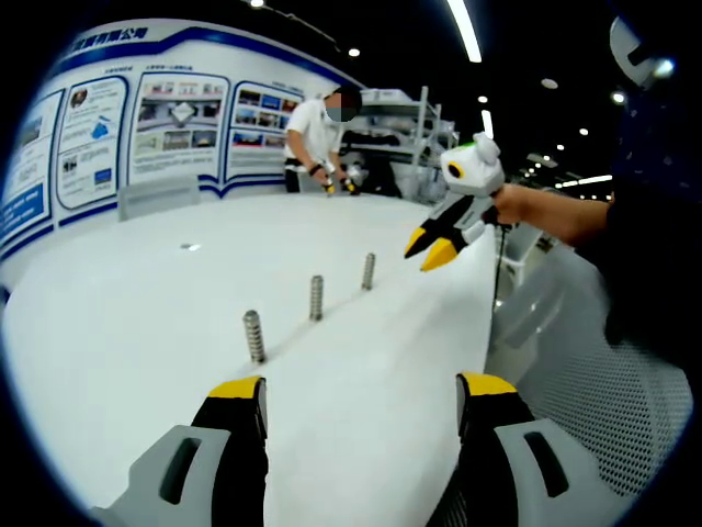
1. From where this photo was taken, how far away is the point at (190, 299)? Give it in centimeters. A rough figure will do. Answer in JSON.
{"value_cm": 27}
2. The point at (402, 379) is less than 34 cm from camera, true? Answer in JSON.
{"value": true}
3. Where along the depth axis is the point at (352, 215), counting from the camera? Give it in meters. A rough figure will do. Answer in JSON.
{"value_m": 0.92}
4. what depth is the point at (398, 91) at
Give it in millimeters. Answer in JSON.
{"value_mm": 2085}
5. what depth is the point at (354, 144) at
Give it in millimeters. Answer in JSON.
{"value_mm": 2478}
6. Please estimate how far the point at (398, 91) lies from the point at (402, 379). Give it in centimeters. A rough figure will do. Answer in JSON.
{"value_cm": 289}
